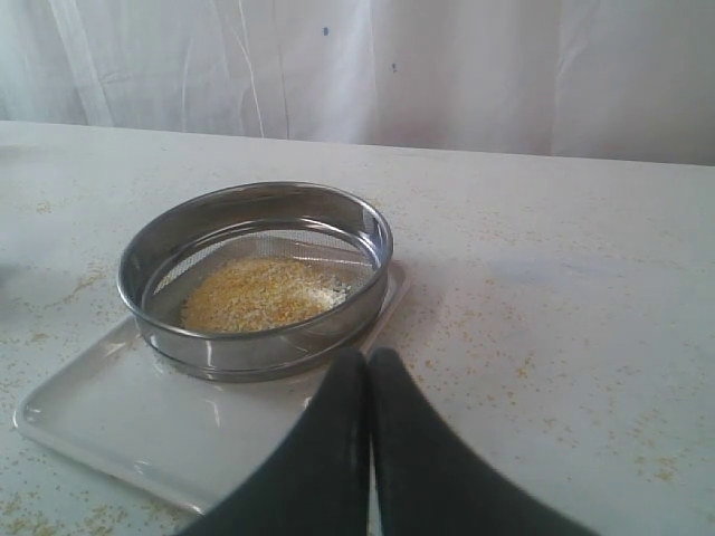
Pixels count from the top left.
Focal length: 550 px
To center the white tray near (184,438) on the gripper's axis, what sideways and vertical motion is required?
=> 10.3 centimeters left, 15.3 centimeters down
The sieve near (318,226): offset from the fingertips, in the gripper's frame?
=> 3.1 centimeters left, 8.6 centimeters down, 38.2 centimeters forward
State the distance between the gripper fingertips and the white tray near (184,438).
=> 25.4 centimeters
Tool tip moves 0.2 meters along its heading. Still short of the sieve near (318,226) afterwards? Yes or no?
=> Yes
